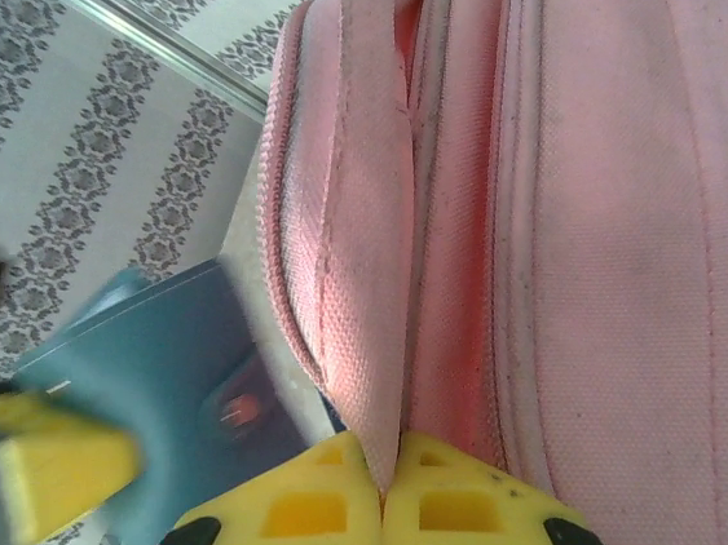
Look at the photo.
Give the depth of the spot at pixel (34, 23) relative to the camera.
Answer: 68.8 cm
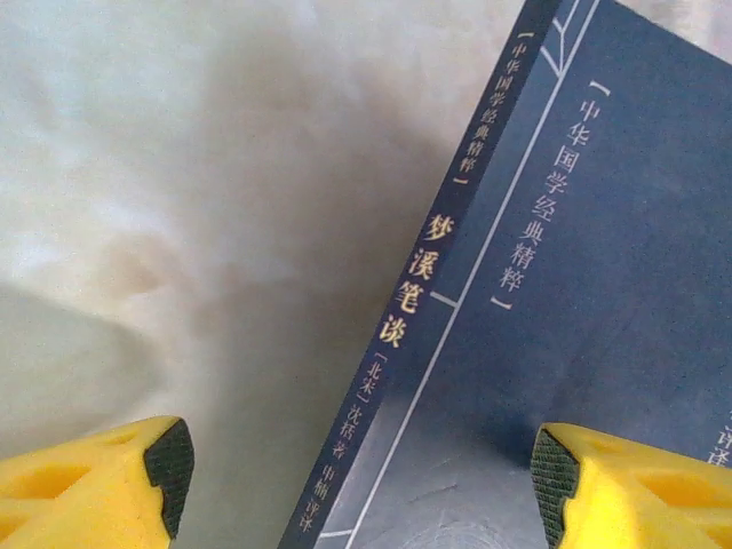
Give the depth of the spot at pixel (387, 64) relative to the camera.
Answer: 13.5 cm
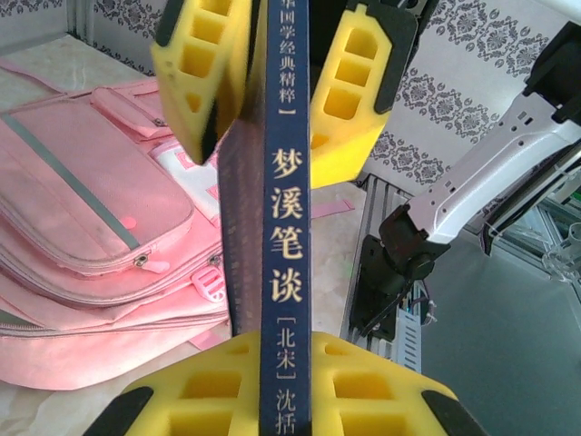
Give the depth of the spot at pixel (194, 329) relative to the camera.
Answer: 39.2 cm
